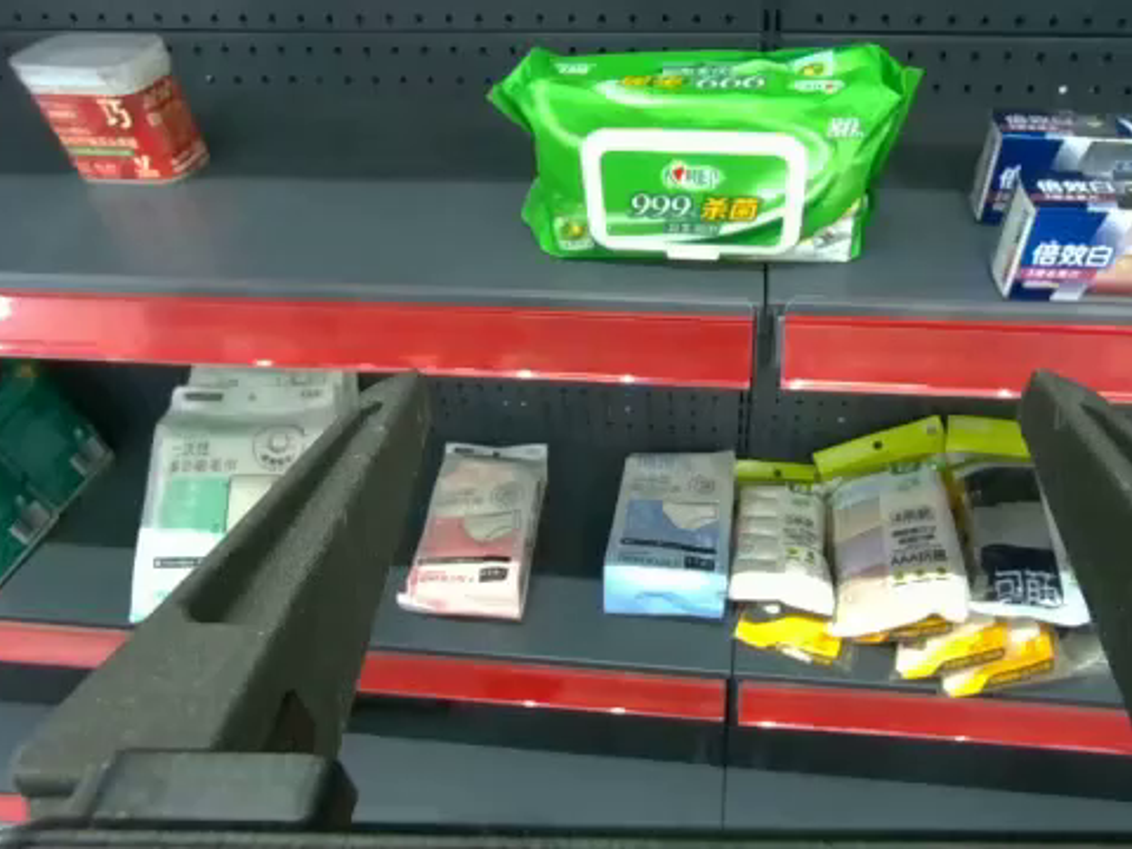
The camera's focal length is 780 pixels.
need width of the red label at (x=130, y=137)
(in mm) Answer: 58 mm.
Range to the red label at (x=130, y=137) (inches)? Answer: 21.3 in.
